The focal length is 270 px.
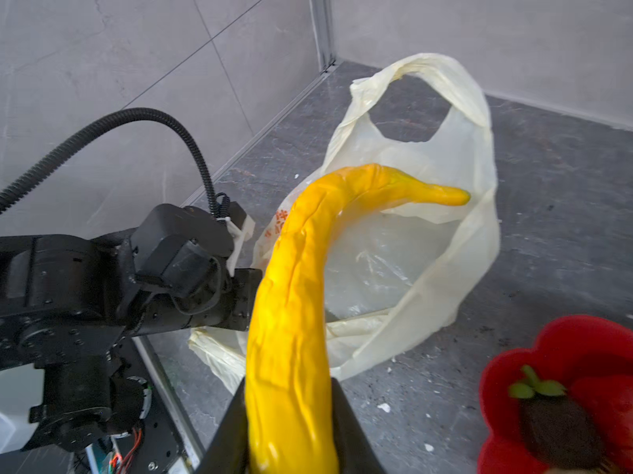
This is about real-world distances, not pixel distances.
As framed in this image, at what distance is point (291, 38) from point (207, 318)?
64.7 cm

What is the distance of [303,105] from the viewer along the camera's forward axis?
0.632 m

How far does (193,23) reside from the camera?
1.563 feet

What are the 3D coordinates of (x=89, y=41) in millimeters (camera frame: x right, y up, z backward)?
(-357, 288, -385)

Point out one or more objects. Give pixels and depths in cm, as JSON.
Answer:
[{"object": "banana", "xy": [290, 287], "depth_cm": 8.1}]

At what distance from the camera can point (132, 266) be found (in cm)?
17.6

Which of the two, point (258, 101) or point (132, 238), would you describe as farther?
point (258, 101)

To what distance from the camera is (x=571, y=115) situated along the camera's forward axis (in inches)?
18.25

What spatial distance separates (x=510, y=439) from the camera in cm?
26.5

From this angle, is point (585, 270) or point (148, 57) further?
point (148, 57)

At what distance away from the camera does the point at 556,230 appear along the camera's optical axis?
381mm

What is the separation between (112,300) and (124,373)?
0.296 meters

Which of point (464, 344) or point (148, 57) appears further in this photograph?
point (148, 57)

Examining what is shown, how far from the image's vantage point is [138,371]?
1.253ft

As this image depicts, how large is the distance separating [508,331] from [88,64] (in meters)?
0.696

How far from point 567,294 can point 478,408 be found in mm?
168

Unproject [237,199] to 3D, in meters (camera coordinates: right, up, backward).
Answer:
(-0.164, 0.071, -0.528)

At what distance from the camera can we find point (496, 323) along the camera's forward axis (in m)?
0.340
